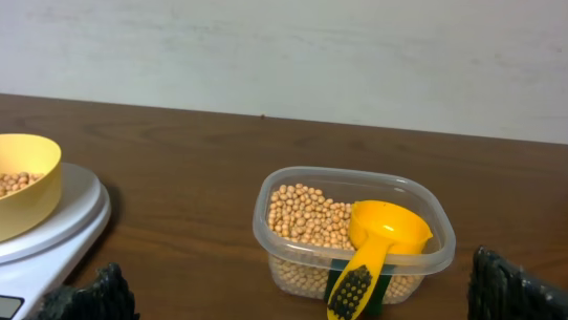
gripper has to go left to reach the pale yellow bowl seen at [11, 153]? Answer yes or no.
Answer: Yes
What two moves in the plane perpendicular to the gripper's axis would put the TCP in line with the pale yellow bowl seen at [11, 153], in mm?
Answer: Left by 266 mm, then down by 45 mm
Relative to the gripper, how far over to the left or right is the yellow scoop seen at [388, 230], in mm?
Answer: Right by 80 mm
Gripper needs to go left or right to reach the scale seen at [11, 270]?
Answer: Left
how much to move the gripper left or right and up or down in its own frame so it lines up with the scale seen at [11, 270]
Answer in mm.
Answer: Left by 218 mm, then down by 107 mm
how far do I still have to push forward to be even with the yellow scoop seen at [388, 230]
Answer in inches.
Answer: 6.5 in
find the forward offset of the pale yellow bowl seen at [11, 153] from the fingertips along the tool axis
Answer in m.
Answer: 0.224 m
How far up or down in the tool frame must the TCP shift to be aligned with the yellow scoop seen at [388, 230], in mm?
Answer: Down by 89 mm
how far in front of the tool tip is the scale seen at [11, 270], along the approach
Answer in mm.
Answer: 134 mm
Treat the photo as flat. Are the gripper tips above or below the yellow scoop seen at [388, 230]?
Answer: Below
